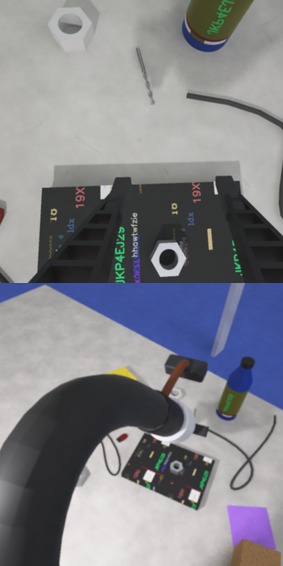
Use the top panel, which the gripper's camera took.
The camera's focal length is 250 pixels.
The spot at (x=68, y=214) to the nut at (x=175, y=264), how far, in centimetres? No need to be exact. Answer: The distance is about 10 cm.
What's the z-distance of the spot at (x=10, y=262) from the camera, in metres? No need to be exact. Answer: 0.23 m.
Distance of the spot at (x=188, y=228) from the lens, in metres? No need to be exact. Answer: 0.22 m, roughly.
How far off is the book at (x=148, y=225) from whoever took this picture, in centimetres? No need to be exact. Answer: I'd estimate 22 cm.
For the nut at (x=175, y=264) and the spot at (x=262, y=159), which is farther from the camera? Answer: It would be the spot at (x=262, y=159).
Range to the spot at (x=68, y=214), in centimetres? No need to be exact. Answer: Estimated at 22 cm.
